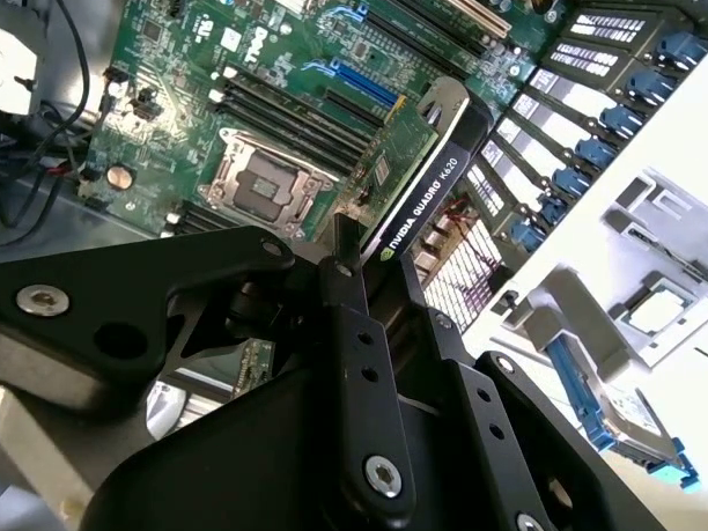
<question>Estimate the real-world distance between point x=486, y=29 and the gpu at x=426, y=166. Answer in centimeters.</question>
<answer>About 26.0 cm, straight-line.</answer>
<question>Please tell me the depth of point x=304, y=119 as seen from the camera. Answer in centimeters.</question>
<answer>The depth is 36.4 cm.</answer>
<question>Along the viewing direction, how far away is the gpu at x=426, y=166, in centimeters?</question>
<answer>Approximately 12.5 cm.</answer>
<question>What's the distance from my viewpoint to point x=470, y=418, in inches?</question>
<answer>It's 3.2 in away.</answer>
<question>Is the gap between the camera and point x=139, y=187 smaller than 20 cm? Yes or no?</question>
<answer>No.</answer>
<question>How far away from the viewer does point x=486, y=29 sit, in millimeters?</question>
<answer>The camera is 329 mm from point x=486, y=29.</answer>
